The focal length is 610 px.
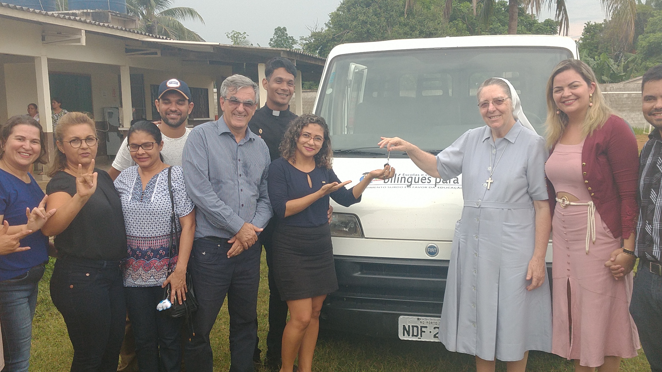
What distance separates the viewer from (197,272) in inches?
135

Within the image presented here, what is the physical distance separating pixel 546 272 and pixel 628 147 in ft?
2.67

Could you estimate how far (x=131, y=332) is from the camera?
12.5ft

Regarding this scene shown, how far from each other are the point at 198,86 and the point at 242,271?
719 inches

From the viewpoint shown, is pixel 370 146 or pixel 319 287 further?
pixel 370 146

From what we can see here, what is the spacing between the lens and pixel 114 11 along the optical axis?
18.9 metres

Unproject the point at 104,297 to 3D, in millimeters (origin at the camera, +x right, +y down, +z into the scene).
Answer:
(-1162, 575, 3115)

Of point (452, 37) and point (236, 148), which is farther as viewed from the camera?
point (452, 37)

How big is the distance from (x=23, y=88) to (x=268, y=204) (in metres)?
13.4

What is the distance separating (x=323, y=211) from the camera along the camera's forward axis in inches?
142

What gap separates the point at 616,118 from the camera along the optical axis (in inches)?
124

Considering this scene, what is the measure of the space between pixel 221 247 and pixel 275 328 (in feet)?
3.33

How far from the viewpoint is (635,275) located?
3036 millimetres

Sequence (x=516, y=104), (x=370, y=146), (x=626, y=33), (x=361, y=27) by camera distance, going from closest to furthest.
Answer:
1. (x=516, y=104)
2. (x=370, y=146)
3. (x=626, y=33)
4. (x=361, y=27)

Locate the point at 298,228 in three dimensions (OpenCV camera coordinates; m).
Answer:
(-0.19, 0.25, 3.55)

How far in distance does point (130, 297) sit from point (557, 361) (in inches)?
118

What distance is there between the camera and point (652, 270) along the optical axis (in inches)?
112

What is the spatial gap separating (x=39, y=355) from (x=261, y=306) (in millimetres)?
1942

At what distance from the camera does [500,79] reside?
130 inches

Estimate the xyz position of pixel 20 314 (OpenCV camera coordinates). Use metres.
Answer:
(-1.48, 0.62, 2.89)

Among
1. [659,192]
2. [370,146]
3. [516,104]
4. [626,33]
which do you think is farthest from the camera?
[626,33]

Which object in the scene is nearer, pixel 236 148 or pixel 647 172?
pixel 647 172

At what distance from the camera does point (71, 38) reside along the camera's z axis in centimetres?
1312
